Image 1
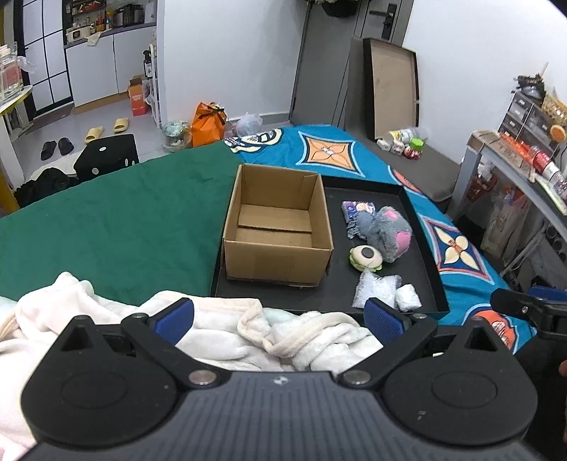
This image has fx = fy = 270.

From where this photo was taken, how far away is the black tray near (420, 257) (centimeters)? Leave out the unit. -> 49.4
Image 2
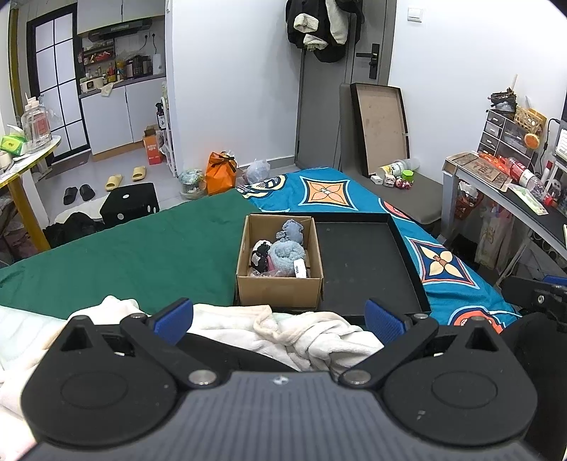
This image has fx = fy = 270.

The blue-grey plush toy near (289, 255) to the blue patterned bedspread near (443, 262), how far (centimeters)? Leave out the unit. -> 42.8
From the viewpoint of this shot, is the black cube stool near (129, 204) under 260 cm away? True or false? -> true
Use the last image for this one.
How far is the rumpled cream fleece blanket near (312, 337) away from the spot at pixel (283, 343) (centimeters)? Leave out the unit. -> 4.6
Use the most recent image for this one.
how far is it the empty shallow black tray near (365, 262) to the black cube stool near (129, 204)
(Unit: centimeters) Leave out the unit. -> 115.9
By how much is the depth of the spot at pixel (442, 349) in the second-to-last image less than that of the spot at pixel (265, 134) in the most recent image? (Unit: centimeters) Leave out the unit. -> 175.3
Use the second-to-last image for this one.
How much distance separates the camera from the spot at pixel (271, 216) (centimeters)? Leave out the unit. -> 51.4
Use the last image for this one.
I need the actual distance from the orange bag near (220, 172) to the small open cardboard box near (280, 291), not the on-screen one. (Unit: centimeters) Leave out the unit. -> 128.4
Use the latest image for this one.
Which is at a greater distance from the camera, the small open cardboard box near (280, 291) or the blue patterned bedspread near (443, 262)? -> blue patterned bedspread
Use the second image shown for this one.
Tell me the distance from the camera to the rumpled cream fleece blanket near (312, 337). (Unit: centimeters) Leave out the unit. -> 37.9
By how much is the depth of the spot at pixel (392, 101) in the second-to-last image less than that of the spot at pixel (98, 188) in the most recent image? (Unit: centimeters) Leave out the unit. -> 86.7
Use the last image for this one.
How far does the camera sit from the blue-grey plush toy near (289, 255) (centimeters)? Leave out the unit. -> 53.4
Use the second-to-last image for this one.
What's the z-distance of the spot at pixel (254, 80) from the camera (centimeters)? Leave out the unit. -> 150.0
